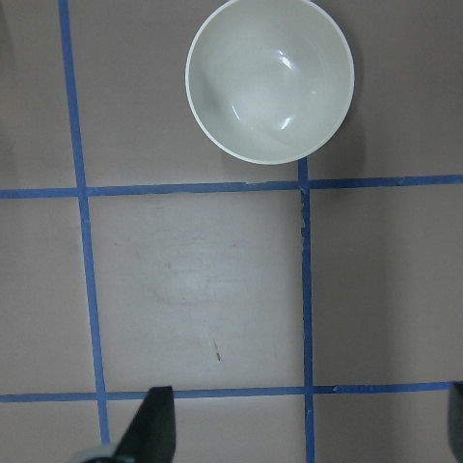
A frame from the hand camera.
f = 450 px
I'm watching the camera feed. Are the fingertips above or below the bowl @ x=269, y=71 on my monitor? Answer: below
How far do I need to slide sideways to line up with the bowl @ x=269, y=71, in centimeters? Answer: left: 1.9 cm
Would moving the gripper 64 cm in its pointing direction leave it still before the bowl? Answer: no
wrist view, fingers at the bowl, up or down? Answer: up
